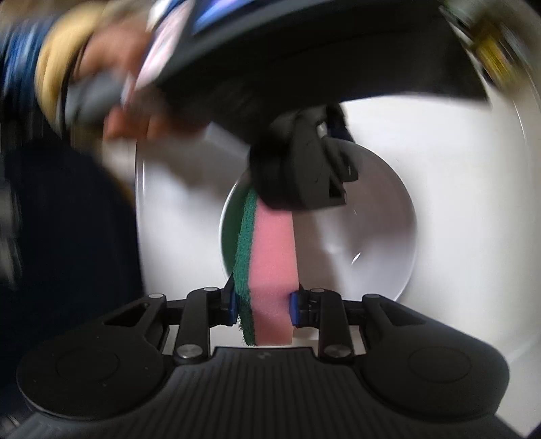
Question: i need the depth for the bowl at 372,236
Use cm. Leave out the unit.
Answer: 25.1

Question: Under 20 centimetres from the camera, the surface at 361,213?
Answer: no

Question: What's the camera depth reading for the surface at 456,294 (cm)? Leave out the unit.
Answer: 24.1

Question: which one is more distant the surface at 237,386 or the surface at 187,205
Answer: surface at 187,205

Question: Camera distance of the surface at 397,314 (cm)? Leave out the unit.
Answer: 7.3

